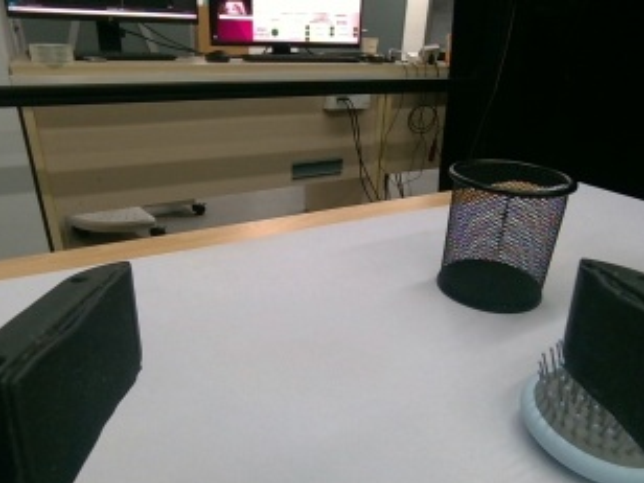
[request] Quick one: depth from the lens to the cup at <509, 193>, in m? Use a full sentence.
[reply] From the viewpoint of this photo, the cup at <509, 193> is 0.306 m away.
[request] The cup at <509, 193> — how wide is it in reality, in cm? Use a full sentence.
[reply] The cup at <509, 193> is roughly 7.7 cm across.
